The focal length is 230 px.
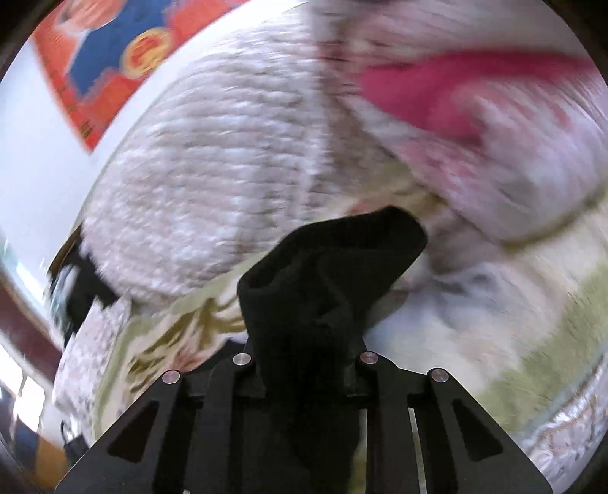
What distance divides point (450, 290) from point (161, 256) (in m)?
0.657

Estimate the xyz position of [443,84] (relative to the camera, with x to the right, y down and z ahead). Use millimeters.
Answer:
(152, -184, 167)

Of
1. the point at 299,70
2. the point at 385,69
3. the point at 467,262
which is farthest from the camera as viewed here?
the point at 299,70

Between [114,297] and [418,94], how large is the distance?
36.87 inches

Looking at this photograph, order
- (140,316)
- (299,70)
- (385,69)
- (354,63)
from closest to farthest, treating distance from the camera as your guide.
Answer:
(385,69) → (354,63) → (299,70) → (140,316)

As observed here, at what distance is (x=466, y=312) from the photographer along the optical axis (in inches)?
6.33

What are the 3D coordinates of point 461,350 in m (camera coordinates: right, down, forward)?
(0.124, 0.074, 0.141)

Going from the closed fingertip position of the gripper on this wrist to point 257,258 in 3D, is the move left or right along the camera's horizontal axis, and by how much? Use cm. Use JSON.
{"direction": "left", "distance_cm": 10.0}

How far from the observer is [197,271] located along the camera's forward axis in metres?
0.575

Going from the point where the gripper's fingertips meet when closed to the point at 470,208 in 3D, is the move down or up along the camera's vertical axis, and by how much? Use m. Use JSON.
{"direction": "up", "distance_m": 0.089}

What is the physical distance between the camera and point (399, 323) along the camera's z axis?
0.635ft

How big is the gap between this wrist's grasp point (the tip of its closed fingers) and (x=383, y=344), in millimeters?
99

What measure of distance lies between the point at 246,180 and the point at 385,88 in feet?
1.085

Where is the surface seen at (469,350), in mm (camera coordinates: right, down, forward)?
(129, 74, 136)

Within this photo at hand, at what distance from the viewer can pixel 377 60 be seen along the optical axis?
228 millimetres

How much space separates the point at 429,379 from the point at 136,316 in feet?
2.670

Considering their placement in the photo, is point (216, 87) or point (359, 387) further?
point (216, 87)

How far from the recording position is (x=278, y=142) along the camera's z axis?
45.3 cm

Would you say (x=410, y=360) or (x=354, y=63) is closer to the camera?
(x=410, y=360)

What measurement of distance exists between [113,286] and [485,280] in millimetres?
896

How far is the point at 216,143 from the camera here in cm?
44.1

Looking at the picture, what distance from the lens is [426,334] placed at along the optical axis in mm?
169

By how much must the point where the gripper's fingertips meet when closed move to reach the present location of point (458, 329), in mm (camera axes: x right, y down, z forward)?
(128, 25, 26)

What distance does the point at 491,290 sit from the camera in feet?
0.511

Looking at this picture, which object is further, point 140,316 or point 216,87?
point 140,316

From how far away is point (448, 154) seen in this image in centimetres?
24.4

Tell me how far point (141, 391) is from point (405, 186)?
0.679m
